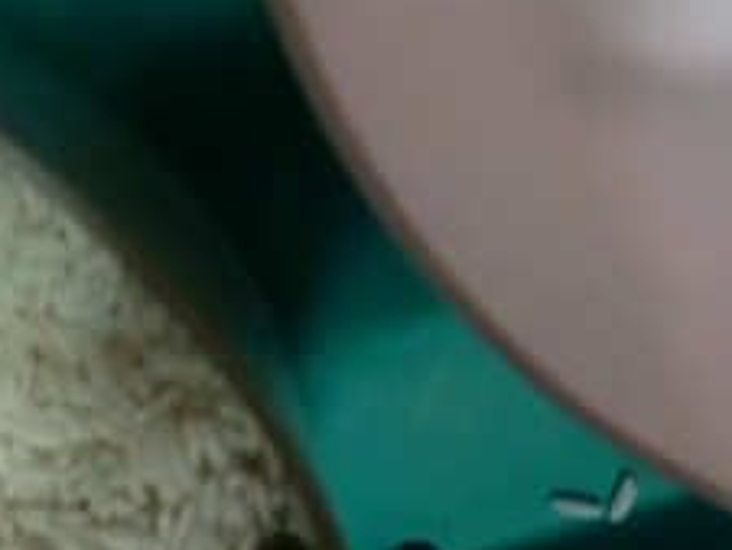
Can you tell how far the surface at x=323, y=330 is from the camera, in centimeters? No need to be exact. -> 12 centimeters
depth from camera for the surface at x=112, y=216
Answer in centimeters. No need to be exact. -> 11 centimeters
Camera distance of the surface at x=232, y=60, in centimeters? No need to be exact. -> 11 centimeters
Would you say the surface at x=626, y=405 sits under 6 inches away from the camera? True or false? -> true
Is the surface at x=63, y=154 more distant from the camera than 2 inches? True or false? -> true
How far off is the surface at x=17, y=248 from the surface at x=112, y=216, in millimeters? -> 11 millimeters
